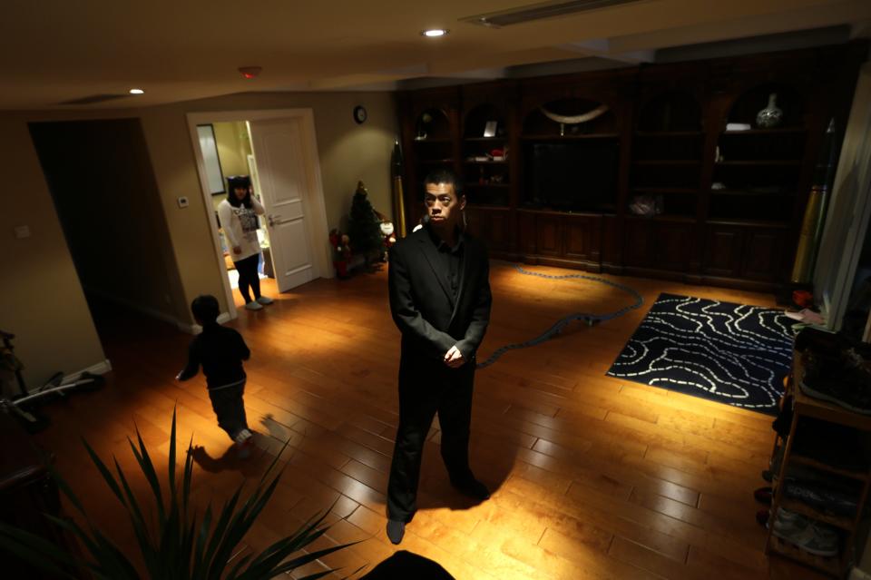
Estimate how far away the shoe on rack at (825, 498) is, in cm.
204.3
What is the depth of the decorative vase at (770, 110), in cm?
482.4
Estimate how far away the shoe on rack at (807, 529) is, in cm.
215.4
